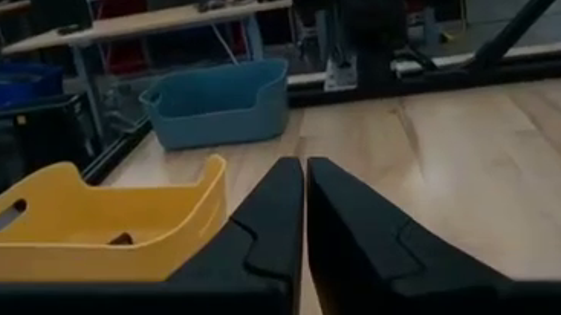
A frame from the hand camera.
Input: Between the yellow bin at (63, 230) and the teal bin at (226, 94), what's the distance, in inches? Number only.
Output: 14
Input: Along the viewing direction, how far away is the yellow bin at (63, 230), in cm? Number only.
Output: 48
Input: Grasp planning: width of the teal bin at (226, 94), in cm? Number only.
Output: 19
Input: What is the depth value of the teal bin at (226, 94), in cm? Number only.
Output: 77
